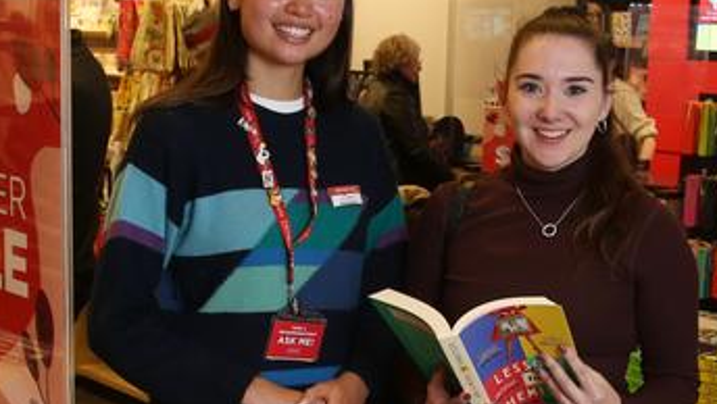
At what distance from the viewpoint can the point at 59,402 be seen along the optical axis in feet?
4.23

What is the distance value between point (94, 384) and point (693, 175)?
3381 mm

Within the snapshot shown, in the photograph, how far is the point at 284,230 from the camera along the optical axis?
6.08 ft

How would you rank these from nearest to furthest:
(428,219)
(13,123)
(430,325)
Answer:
(13,123) → (430,325) → (428,219)

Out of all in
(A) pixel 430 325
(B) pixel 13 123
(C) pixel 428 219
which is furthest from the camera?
(C) pixel 428 219

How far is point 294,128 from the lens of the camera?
1933mm

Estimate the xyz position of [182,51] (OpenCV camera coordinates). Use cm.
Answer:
(-88, -75, 617)

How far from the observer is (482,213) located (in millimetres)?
2012

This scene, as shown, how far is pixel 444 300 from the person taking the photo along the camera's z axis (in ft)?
6.60

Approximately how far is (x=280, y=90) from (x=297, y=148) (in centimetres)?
9

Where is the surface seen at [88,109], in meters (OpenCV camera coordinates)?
(-0.85, -0.29, 3.87)

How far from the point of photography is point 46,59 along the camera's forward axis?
4.14 feet

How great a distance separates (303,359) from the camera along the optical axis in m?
1.88

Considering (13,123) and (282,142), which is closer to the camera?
(13,123)

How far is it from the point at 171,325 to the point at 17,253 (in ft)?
1.79

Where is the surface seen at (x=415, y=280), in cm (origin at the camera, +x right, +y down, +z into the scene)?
(9, 13, 203)

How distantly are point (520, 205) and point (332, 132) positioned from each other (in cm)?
32

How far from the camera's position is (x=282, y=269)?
1.86m

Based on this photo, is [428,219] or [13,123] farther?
[428,219]

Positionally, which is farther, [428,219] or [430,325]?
[428,219]

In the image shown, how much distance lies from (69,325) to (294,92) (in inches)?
30.5

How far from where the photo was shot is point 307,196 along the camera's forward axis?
1.89 metres

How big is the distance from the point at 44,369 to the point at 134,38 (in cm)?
516
